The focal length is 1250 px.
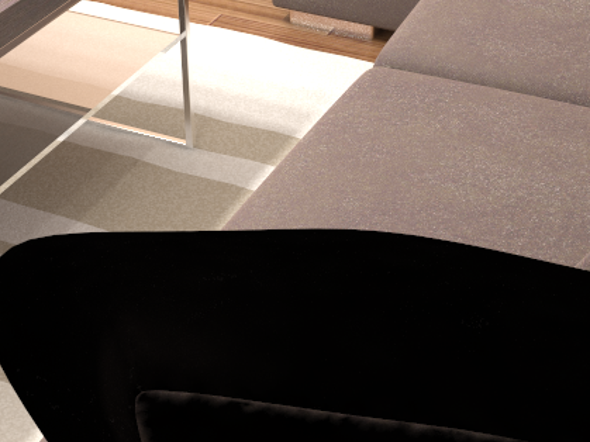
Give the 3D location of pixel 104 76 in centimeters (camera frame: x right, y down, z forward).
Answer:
(-35, -26, 227)

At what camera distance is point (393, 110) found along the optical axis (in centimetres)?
161

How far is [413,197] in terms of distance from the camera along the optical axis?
143 cm

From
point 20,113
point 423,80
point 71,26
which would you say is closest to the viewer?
point 423,80

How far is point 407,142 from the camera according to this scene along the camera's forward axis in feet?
5.05

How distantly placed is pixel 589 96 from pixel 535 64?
0.31 ft

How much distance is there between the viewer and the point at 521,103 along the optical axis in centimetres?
162

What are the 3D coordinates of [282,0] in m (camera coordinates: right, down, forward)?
(-0.03, -0.53, 2.97)

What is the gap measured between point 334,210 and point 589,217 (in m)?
0.28

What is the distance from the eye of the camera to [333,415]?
3.74 ft

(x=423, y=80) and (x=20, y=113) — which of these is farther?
(x=20, y=113)

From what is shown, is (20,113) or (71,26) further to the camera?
(71,26)

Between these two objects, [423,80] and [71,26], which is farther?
[71,26]

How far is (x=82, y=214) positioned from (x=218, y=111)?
447 mm

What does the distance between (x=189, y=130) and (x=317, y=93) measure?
35cm

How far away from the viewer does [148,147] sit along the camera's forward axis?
2.56 metres

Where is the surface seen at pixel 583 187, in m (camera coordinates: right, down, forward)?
(0.33, -0.04, 1.44)

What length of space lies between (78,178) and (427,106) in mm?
1047

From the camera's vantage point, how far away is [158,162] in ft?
8.25

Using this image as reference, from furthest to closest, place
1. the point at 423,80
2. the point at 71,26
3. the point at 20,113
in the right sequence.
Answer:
1. the point at 71,26
2. the point at 20,113
3. the point at 423,80

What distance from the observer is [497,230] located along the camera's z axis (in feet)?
4.47

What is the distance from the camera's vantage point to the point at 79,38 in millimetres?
2394

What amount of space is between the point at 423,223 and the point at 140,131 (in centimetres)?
132
